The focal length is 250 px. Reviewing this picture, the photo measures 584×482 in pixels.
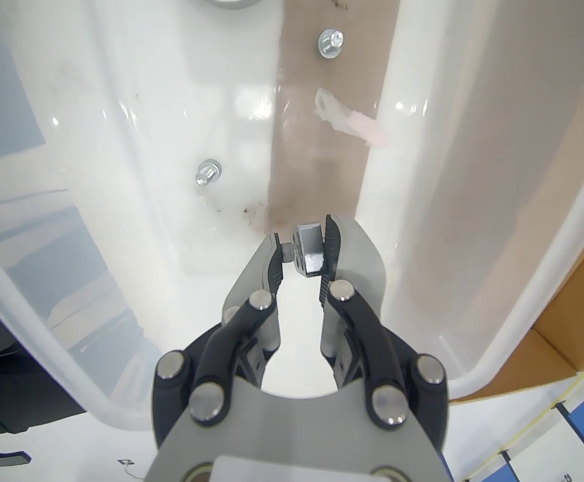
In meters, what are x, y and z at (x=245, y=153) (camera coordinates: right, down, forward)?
(-0.027, -0.054, 0.149)

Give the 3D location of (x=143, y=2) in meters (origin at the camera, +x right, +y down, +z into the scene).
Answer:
(-0.070, -0.112, 0.105)

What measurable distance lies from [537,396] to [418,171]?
12.133 ft

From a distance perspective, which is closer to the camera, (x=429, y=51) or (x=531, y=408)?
(x=429, y=51)

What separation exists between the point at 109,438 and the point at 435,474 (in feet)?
9.137

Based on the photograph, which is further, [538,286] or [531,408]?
[531,408]

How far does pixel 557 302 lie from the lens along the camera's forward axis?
0.260 m

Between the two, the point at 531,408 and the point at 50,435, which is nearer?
the point at 50,435

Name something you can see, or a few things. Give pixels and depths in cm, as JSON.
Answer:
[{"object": "hex bolt", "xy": [310, 254], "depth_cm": 12.2}]

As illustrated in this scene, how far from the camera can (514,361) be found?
0.250 metres

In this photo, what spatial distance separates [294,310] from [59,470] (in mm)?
3745

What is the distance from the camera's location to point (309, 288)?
0.215m

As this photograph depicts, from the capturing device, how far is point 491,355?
0.123 metres

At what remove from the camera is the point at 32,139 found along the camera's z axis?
0.129 m

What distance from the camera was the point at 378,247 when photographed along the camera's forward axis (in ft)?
0.651

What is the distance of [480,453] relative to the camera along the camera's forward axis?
3219 millimetres

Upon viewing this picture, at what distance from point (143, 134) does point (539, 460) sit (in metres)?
4.640

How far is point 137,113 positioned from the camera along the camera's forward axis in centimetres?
13.1
